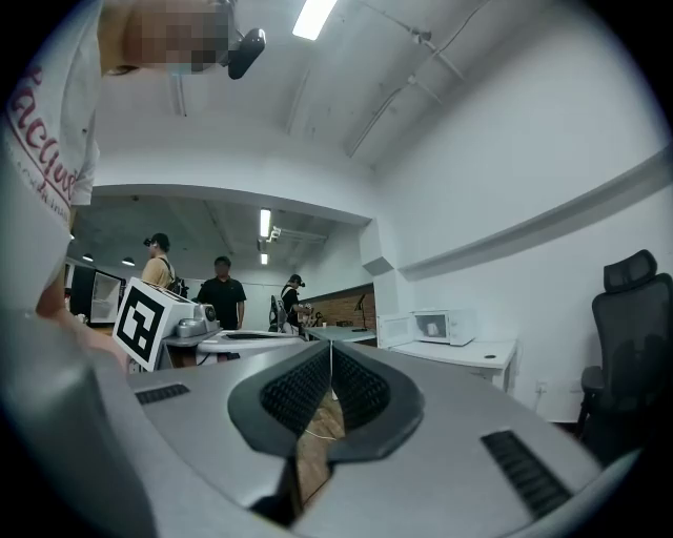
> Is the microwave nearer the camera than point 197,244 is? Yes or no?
yes
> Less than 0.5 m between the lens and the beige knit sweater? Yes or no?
I can't see the beige knit sweater here.
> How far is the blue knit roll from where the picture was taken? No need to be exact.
No blue knit roll in view, so I can't say.
